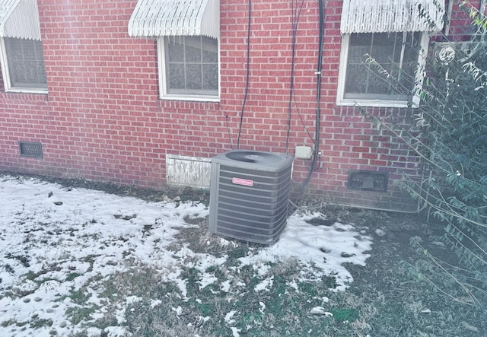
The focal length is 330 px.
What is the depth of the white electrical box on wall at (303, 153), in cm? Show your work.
Opposite edges: (294, 152), (312, 152)
Real span ≈ 24.1 cm
Span in the image = 312 − 294 = 18 px
Depth = focal length × real span / span in the image = 330 × 24.1 / 18 = 441.8 cm
